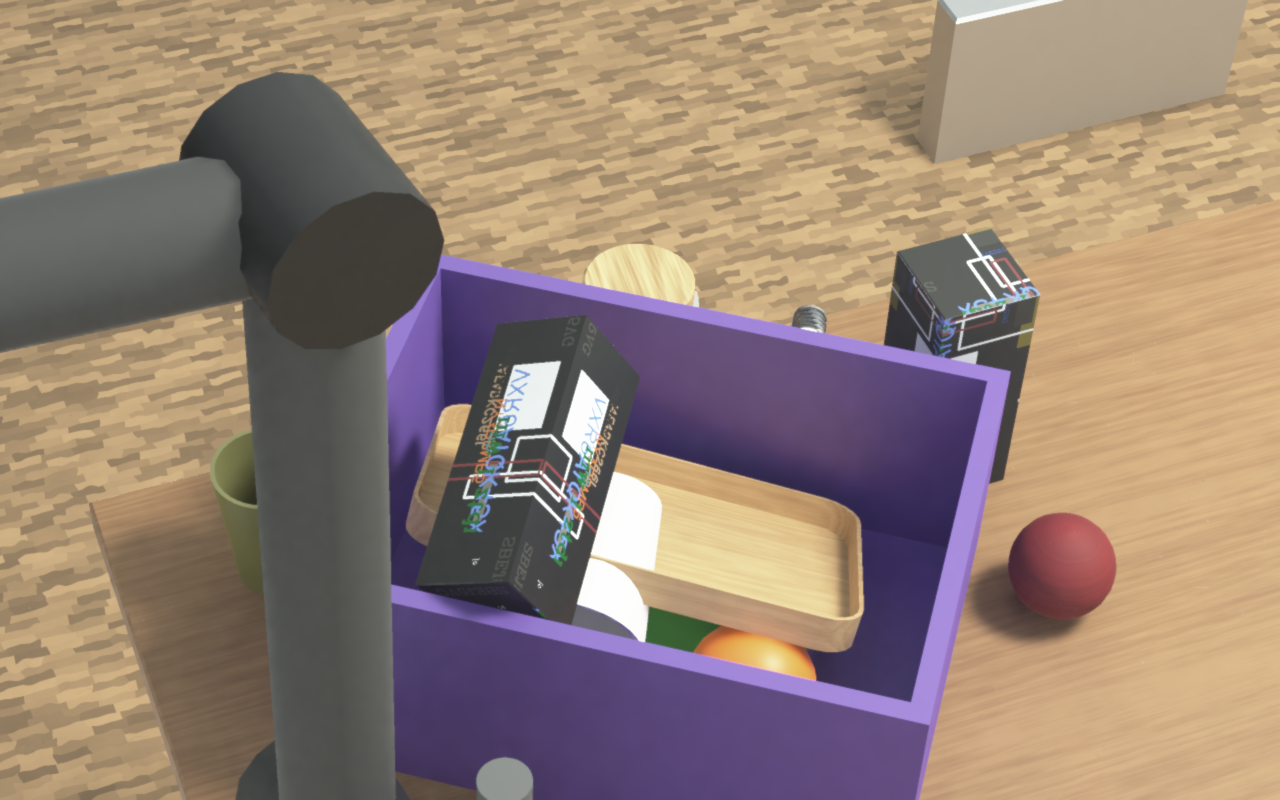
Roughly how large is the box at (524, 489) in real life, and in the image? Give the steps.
True size ≈ 19.3 cm
Endpoints: (492, 607), (573, 316)
Size in the image = sqrt((573 - 492)^2 + (607 - 316)^2) = 302 px
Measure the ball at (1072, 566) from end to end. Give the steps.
True size ≈ 7.1 cm
Endpoints: (1008, 566), (1115, 566)
Size in the image = 1115 - 1008 = 107 px
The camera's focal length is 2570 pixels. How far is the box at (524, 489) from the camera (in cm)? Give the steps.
Depth = focal length * true size / size in the image = 2570 * 19.3 / 302 = 164.2 cm
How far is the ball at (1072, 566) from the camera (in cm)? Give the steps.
Depth = focal length * true size / size in the image = 2570 * 7.1 / 107 = 170.5 cm
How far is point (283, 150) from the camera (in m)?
1.126
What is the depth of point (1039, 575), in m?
1.712
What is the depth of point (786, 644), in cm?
161.2
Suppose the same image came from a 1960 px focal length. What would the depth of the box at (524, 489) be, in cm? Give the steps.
Depth = focal length * true size / size in the image = 1960 * 19.3 / 302 = 125.3 cm
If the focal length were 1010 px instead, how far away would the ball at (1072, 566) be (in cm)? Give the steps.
Depth = focal length * true size / size in the image = 1010 * 7.1 / 107 = 67.0 cm
